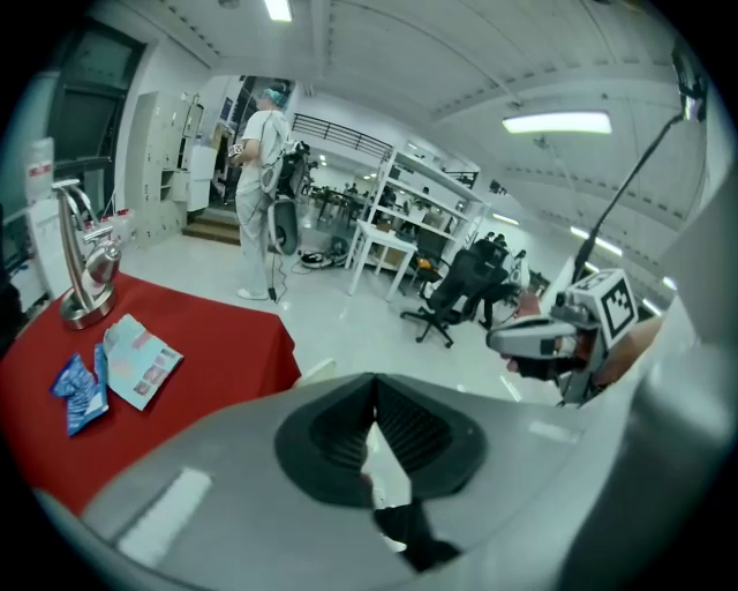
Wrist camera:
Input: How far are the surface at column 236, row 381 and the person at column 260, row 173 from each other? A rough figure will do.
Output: 1.3 m
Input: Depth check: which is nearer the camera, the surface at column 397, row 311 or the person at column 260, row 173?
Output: the person at column 260, row 173
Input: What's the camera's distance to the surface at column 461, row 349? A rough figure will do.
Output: 1.8 m
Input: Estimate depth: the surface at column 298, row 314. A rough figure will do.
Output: 1.4 m
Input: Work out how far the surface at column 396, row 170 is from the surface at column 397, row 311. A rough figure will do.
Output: 1.9 m
